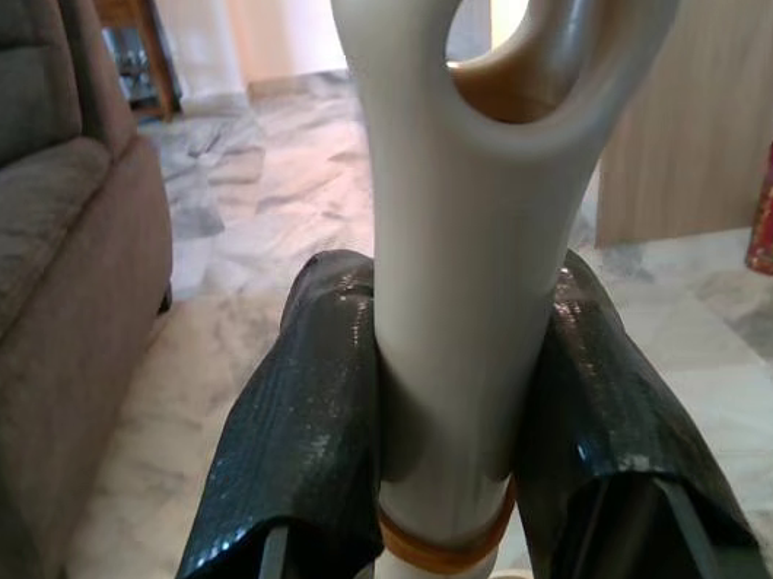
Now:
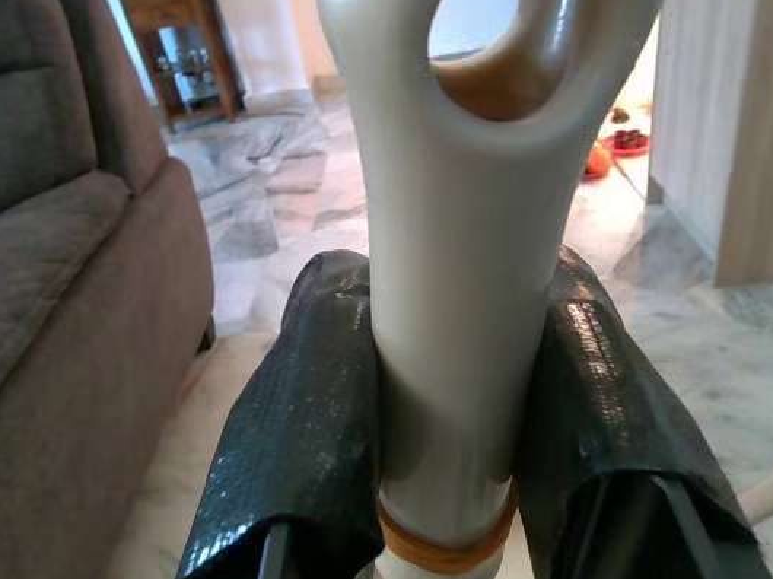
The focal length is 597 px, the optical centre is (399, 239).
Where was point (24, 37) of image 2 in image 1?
[27, 19]
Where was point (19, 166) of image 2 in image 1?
[20, 128]
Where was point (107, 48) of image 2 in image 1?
[91, 34]
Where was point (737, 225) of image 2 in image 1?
[610, 196]
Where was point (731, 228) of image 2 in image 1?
[605, 198]
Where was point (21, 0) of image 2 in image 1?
out of view
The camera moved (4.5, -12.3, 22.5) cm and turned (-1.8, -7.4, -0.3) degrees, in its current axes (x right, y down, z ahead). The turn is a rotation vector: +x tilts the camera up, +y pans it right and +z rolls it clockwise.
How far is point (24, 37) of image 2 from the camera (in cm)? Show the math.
Match in image 1: (27, 19)
Lens distortion: small
With the camera's turn undone = (27, 19) rotated by (1.8, 7.4, 0.3) degrees = (124, 11)
Parallax in x = 124 - 24 = 100 px
Pixels from centre = 124 - 399 = -275 px
Depth = (focal length × move right - pixels from centre × move ahead) / parallax = (597 × 4.5 - (-275) × 22.5) / 100 = (2686.5 - (-6187.5)) / 100 = 8874 / 100 = 88.7 cm
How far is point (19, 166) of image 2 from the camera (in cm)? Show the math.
Match in image 1: (20, 128)
Lens distortion: small
With the camera's turn undone = (20, 128) rotated by (1.8, 7.4, 0.3) degrees = (119, 115)
Parallax in x = 119 - 19 = 100 px
Pixels from centre = 119 - 399 = -280 px
Depth = (focal length × move right - pixels from centre × move ahead) / parallax = (597 × 4.5 - (-280) × 22.5) / 100 = (2686.5 - (-6300)) / 100 = 8986.5 / 100 = 89.9 cm
